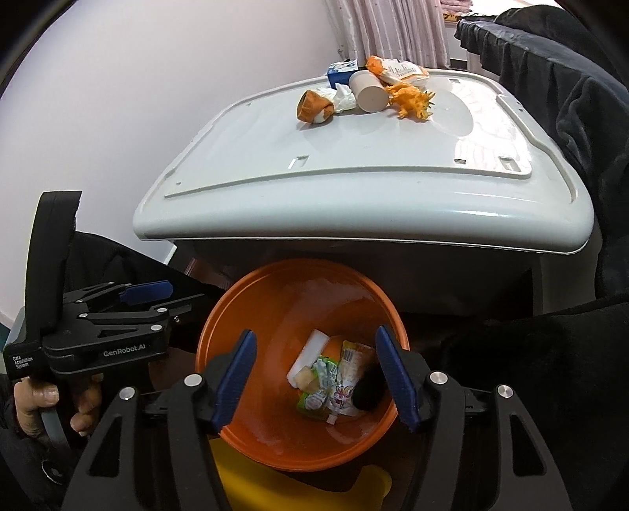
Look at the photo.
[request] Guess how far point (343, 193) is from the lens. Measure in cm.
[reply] about 19.9 centimetres
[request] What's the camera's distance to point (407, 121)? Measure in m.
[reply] about 0.246 metres
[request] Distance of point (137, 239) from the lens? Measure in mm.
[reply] about 569 millimetres
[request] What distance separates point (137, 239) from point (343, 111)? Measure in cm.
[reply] about 64.7 centimetres
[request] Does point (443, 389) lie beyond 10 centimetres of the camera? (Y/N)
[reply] N
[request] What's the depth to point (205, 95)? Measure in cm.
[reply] about 62.2 centimetres
